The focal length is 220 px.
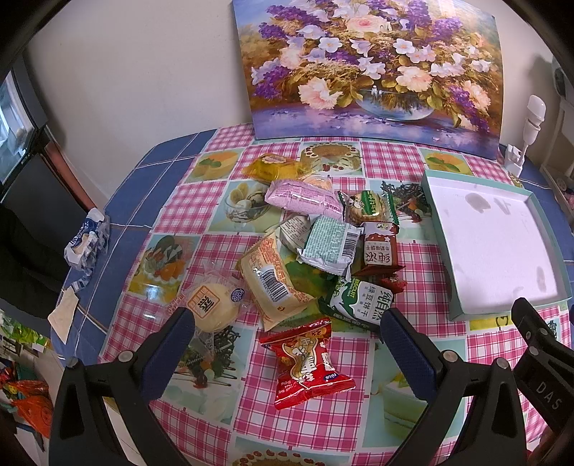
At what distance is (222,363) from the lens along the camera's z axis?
21.6 centimetres

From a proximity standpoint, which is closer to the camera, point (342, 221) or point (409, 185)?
point (342, 221)

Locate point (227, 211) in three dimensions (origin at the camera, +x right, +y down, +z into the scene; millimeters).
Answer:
(-97, -57, 351)

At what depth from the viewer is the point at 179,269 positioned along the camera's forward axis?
0.992 feet

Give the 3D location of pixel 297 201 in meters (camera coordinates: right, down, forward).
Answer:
(0.015, -0.055, 0.264)

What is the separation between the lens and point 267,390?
0.192m

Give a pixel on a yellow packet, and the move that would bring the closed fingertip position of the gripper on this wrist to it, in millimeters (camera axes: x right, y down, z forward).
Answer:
(270, 281), offset (-15, 1, 86)

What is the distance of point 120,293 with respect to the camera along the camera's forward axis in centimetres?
29.7

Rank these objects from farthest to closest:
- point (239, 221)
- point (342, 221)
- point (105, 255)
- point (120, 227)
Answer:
1. point (120, 227)
2. point (105, 255)
3. point (239, 221)
4. point (342, 221)

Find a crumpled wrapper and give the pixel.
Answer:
(87, 240)

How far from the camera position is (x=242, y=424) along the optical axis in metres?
0.169

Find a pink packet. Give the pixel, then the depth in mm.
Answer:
[301,195], 263 mm

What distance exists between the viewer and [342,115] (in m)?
0.388

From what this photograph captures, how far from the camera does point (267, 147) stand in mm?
441

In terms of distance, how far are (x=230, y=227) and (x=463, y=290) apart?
13.42 inches

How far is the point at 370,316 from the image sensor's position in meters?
0.195

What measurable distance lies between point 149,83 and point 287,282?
728mm

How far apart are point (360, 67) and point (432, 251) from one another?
0.367m

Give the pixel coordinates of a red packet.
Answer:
[305,362]

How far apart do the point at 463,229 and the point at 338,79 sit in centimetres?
35.7

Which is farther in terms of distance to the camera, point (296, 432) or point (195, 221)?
point (195, 221)

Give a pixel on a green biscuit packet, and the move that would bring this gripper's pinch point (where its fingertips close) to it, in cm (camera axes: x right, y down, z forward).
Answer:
(359,303), offset (7.3, 2.2, 7.5)
